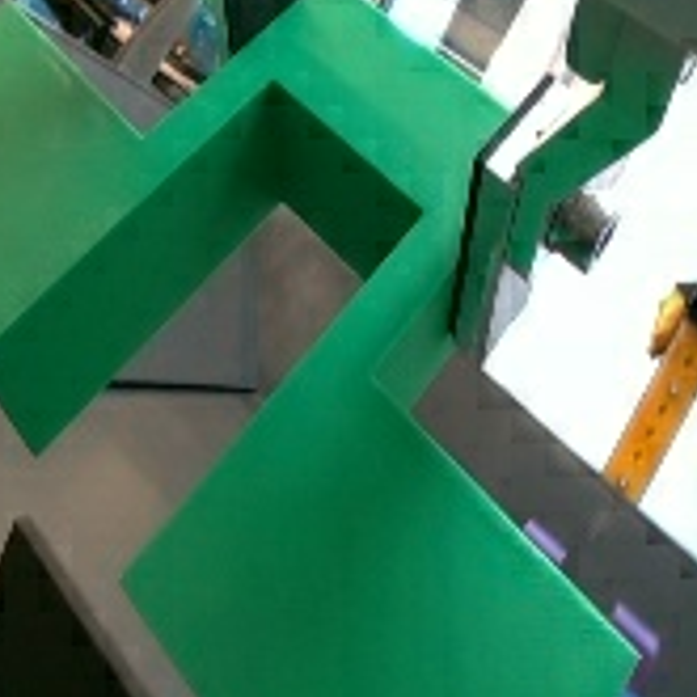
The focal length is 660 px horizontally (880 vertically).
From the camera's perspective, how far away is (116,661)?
22.8cm

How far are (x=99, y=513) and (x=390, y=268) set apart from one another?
0.306m

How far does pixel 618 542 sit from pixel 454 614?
529 mm

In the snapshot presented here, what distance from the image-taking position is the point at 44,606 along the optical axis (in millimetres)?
239

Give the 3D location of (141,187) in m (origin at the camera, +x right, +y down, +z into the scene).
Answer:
(-0.041, -0.024, 0.129)

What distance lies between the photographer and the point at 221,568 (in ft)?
0.326

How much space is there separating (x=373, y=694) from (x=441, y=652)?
1.1cm

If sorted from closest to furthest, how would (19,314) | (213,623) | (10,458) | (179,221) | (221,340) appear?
(213,623) → (19,314) → (179,221) → (10,458) → (221,340)

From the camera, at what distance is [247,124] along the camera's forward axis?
0.142 metres

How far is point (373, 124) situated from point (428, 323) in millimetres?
34

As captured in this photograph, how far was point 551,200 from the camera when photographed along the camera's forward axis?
110 millimetres

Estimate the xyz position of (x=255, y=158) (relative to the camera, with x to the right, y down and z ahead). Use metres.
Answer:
(-0.021, -0.032, 0.148)

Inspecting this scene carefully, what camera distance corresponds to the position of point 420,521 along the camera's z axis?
10.3 centimetres

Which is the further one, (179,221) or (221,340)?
(221,340)

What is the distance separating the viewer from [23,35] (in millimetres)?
146

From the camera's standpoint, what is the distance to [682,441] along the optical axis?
63.4 centimetres

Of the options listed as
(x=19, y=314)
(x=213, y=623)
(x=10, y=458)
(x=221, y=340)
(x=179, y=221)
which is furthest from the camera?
(x=221, y=340)

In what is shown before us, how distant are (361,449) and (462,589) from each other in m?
0.023

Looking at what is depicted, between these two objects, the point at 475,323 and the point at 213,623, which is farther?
the point at 475,323

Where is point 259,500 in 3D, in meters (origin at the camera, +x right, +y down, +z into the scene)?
(-0.014, 0.018, 0.104)

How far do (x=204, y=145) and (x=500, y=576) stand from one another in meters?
0.085

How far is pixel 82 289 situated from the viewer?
0.126m

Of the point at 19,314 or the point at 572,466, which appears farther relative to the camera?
the point at 572,466
